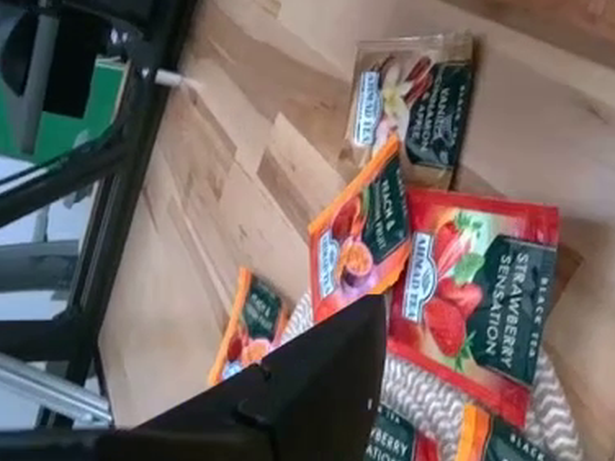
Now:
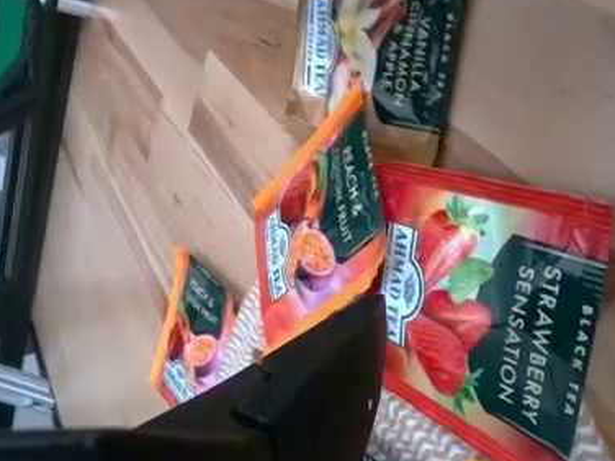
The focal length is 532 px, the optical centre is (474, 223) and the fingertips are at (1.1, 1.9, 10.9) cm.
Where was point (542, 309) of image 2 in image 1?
[516, 283]
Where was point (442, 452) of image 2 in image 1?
[446, 405]
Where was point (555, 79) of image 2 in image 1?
[532, 129]
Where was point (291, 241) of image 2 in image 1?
[339, 252]
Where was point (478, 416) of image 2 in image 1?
[471, 369]
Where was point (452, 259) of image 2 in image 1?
[456, 254]
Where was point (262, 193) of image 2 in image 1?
[316, 220]
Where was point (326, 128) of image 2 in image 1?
[369, 168]
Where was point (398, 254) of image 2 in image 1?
[419, 254]
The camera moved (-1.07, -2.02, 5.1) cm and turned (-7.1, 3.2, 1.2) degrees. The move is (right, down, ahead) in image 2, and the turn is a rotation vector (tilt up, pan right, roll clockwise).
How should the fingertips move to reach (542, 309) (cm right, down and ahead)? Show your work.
Same point in image 1: (516, 283)
Lens distortion: small
With the camera's turn undone = (516, 283) rotated by (7.1, -3.2, -1.2) degrees = (487, 216)
Shift in y = 216 - 309 = -93 px
Pixels from centre = 216 - 223 = -7 px
Depth = (focal length * move down - pixels from centre * move ahead) / shift = (532 * (-2.02) - (-7) * 5.1) / (-93) = (-1074.64 - (-35.7)) / (-93) = -1038.94 / (-93) = 11.2 cm
Right of the camera = (x - centre x) * depth / focal length = (542 - 474) * 11.2 / 532 = 1.4 cm
Down from the camera = (y - centre y) * depth / focal length = (309 - 223) * 11.2 / 532 = 1.8 cm
From the fingertips = (right, down, depth) - fingertips = (1.4, 1.8, 11.2) - (1.1, 1.9, 10.9) = (0.3, -0.1, 0.3) cm
Is that point where the fingertips would close? yes
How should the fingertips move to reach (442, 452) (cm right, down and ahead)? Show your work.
Same point in image 1: (446, 405)
Lens distortion: small
With the camera's turn undone = (446, 405) rotated by (7.1, -3.2, -1.2) degrees = (421, 335)
Shift in y = 335 - 452 = -117 px
Pixels from centre = 335 - 223 = 112 px
Depth = (focal length * move down - pixels from centre * move ahead) / shift = (532 * (-2.02) - 112 * 5.1) / (-117) = (-1074.64 - 571.2) / (-117) = -1645.84 / (-117) = 14.1 cm
Right of the camera = (x - centre x) * depth / focal length = (442 - 474) * 14.1 / 532 = -0.8 cm
Down from the camera = (y - centre y) * depth / focal length = (452 - 223) * 14.1 / 532 = 6.1 cm
From the fingertips = (right, down, depth) - fingertips = (-0.8, 6.1, 14.1) - (1.1, 1.9, 10.9) = (-1.9, 4.2, 3.2) cm
Is that point where the fingertips would close? no
